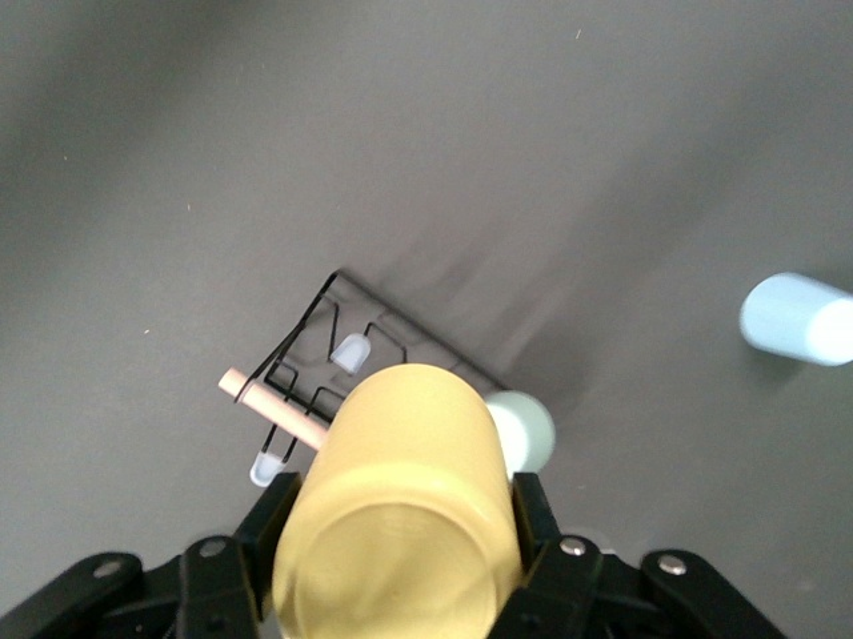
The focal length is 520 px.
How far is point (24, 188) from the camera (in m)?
0.46
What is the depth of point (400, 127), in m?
0.46
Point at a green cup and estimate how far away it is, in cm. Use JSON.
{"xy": [529, 426], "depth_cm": 37.1}
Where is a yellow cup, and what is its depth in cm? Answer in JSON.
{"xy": [407, 454], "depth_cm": 12.8}
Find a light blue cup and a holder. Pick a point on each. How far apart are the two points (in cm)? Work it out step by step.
Light blue cup: at (799, 318), depth ≈ 44.1 cm
Holder: at (349, 318), depth ≈ 49.7 cm
Difference in the image plane ≈ 39.6 cm
Depth difference = 49.7 - 44.1 = 5.6 cm
Straight-line distance = √(difference in the image plane² + depth difference²) = √(39.6² + 5.6²) = 40.0 cm
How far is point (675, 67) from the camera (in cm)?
45.6
